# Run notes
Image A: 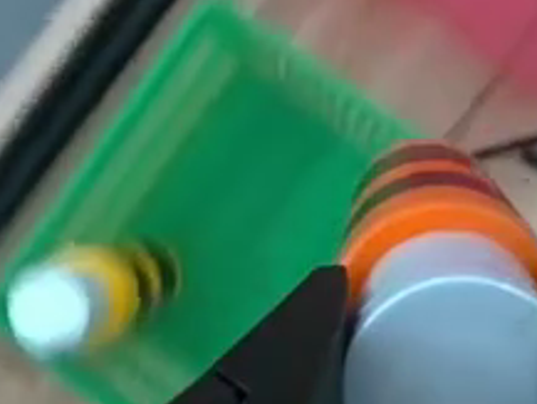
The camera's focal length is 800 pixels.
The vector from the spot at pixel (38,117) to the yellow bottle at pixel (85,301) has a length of 12.0 cm.
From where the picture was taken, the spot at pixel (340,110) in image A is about 32.0 cm away.
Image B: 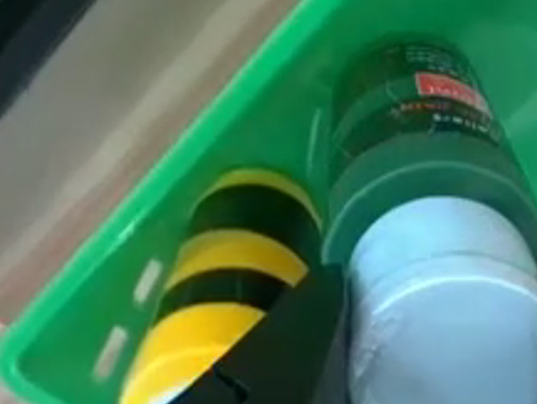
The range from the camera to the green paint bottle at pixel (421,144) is 11.5 cm.
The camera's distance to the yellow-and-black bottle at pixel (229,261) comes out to 15.9 cm.
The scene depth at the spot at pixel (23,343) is 16.2 cm.
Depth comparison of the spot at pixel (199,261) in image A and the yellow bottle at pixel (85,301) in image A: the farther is the spot at pixel (199,261) in image A.
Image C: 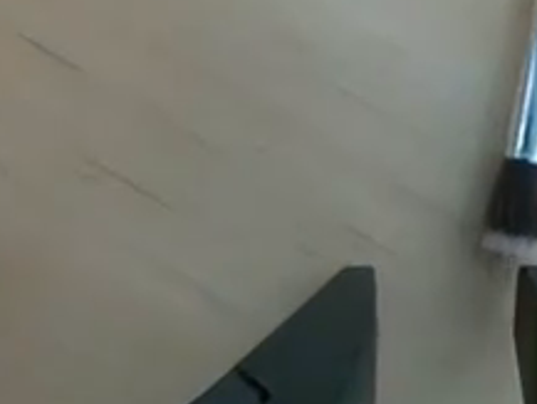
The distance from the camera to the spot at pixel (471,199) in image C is 10.7 cm.
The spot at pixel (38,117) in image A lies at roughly 36.0 cm from the camera.
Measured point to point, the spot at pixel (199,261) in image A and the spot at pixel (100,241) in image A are 4.3 cm apart.
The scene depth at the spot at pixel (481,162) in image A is 34.5 cm.
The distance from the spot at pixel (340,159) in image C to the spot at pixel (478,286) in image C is 2.6 cm.
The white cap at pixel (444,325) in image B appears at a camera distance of 9.0 cm.
